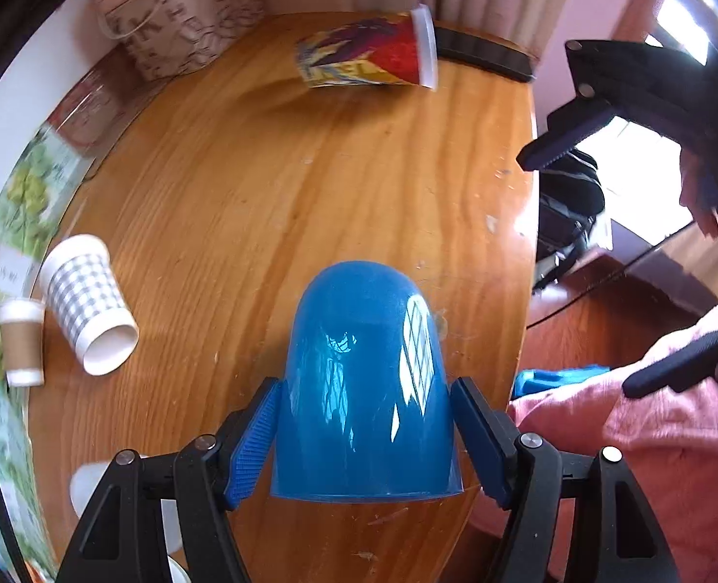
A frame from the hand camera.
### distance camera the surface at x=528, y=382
around 29.3 in

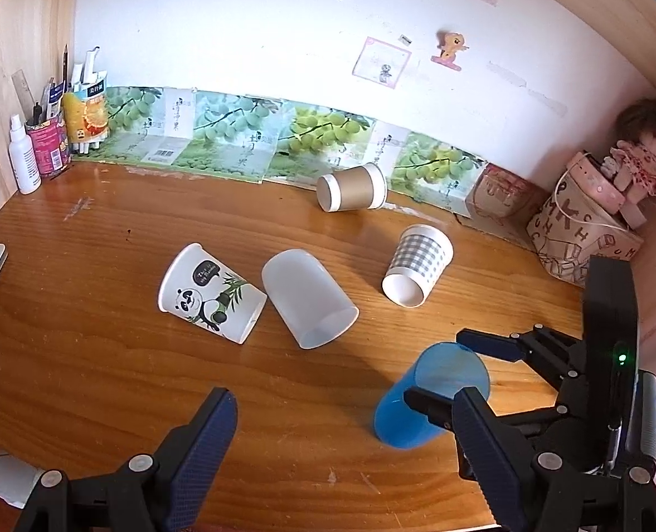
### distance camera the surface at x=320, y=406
around 11.2 in

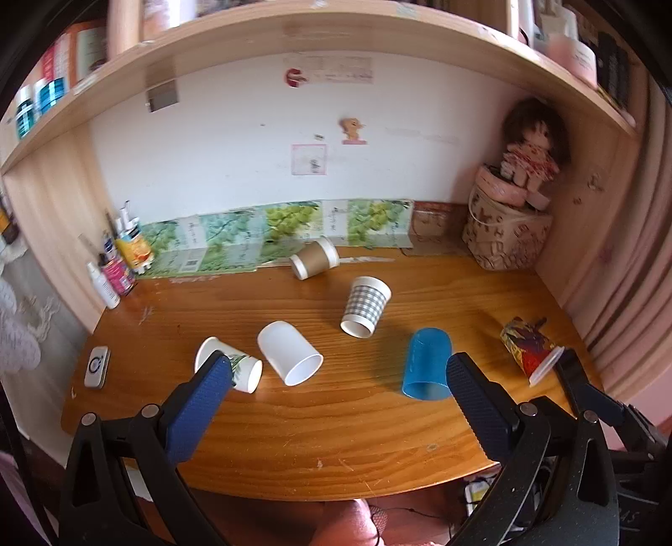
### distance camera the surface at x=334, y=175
around 20.1 in

